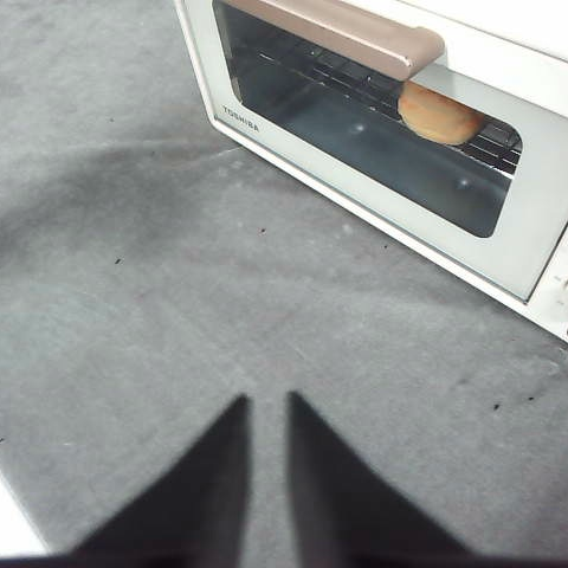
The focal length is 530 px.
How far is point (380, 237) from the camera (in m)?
0.417
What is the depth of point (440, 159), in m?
0.425
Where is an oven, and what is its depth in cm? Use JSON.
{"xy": [541, 256], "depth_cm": 29.4}
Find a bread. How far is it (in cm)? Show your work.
Pixel: (440, 116)
Edge pixels: (397, 99), (473, 135)
Span in pixels = sqrt((473 - 397)^2 + (135 - 99)^2) = 84 px
Actual span ≈ 4.9 cm
Depth = focal length * actual span / span in pixels = 530 * 4.9 / 84 = 30.9 cm
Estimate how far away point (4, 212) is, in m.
0.488
